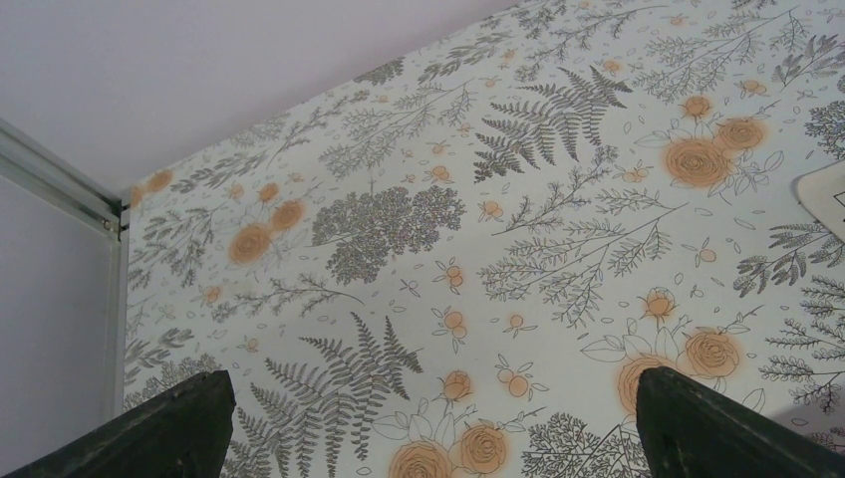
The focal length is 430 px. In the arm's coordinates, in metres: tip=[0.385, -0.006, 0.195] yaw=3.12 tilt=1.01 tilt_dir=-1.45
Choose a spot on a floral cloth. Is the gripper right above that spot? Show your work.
Floral cloth: pixel (508, 228)
Spot straight below the gripper: (505, 463)
Offset right in the picture ≈ 0.018 m
Offset up in the picture ≈ 0.157 m
Picture right, in the arm's axes = (cos(yaw), sin(yaw)) = (cos(3.12), sin(3.12)) = (-1.000, 0.022)
Picture up, in the arm's axes = (-sin(yaw), cos(yaw)) = (-0.022, -1.000)
Move = offset right · picture right + offset up · picture up = 0.018 · (-1.000, 0.022) + 0.157 · (-0.022, -1.000) = (-0.021, -0.157) m
New position = tip + move = (0.385, -0.006) + (-0.021, -0.157) = (0.364, -0.163) m
Distance to move = √((-0.021)² + (-0.157)²) = 0.158 m
Lined up (within 0.02 m)? 0.158 ≥ 0.02, so no
